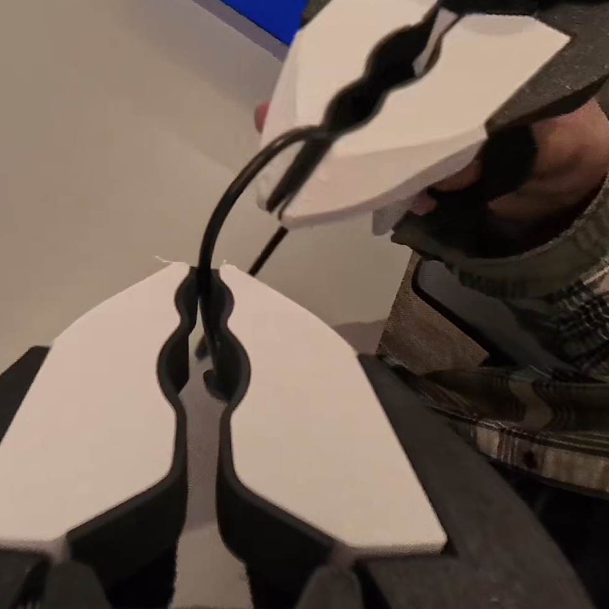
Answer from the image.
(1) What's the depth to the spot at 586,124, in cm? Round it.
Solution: 22 cm
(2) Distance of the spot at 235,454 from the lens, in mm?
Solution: 74 mm
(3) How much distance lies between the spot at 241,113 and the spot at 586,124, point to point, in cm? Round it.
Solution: 33 cm
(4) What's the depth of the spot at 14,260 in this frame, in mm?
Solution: 305 mm
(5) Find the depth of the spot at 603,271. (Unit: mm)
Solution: 369 mm
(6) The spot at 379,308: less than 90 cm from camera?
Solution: Yep
